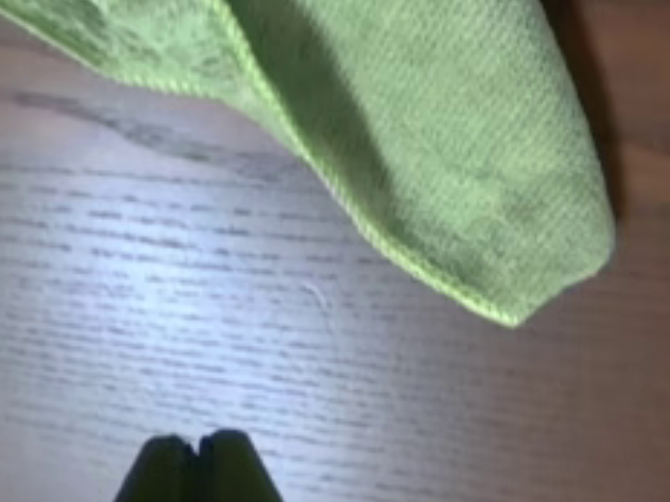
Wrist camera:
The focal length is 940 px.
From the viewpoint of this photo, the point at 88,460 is 0.285 m away.
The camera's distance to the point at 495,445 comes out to 0.258 m.
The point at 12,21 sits 0.225 m from the camera.
